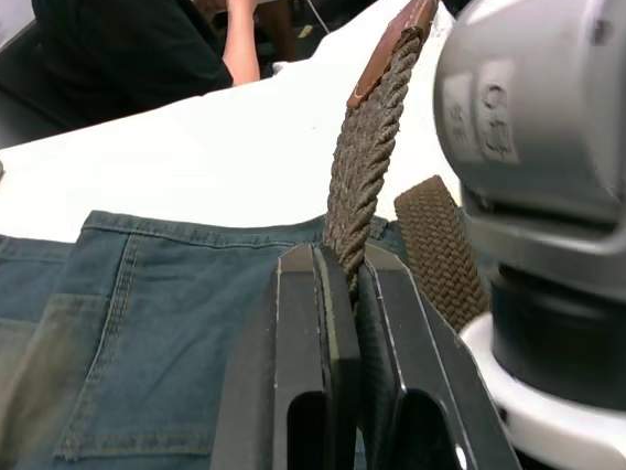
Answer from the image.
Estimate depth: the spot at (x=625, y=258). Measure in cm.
around 7.9 cm

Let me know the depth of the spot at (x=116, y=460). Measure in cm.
around 22.9 cm

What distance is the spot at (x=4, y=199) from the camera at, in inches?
around 19.7 in

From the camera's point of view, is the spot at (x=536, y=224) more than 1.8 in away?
yes

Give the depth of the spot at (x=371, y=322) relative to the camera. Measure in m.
around 0.067 m

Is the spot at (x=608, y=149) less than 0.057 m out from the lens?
no

